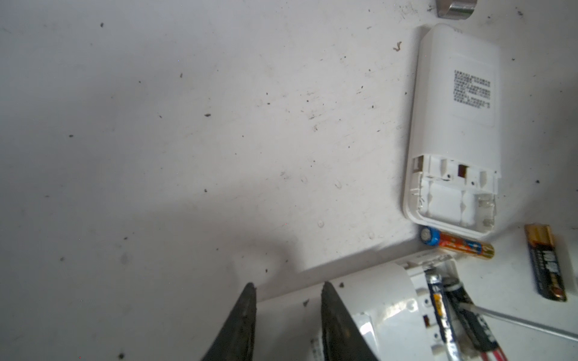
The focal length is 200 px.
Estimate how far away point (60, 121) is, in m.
0.11
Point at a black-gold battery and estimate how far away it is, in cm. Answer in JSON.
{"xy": [440, 302], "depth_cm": 10.7}
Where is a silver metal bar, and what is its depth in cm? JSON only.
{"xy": [492, 313], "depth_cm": 12.1}
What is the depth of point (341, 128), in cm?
12.6
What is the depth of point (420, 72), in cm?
13.7
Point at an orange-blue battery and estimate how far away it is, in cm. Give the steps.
Pixel: (434, 237)
Endpoints: (420, 233), (494, 252)
Size in pixels = √((494 − 420)² + (252 − 233)²) = 76 px
Physical size ≈ 4.6 cm
Distance from the camera = focal length × physical size / size in pixels = 200 × 4.6 / 76 = 12.1 cm
